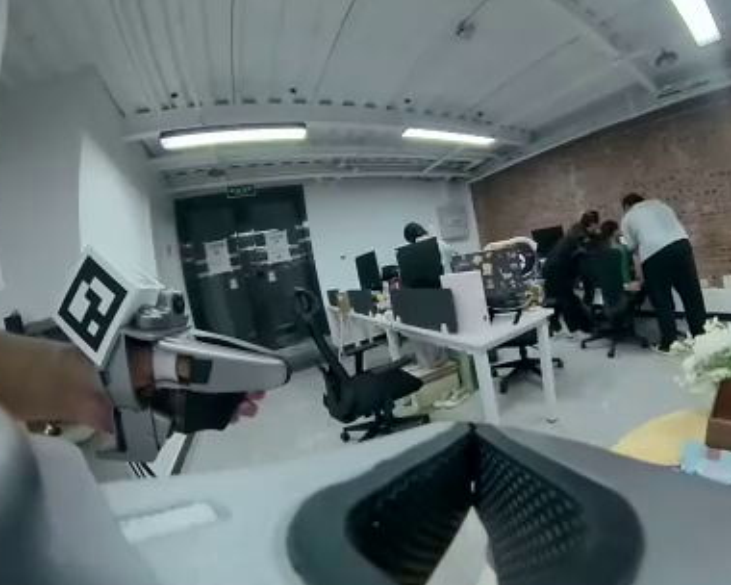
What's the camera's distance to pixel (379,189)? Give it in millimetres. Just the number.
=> 4769
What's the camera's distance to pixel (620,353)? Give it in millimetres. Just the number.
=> 1928
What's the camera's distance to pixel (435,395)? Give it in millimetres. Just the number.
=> 2247
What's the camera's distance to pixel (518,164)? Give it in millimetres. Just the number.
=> 3984
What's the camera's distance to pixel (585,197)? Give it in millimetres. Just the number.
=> 2986
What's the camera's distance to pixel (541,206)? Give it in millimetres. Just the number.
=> 3725
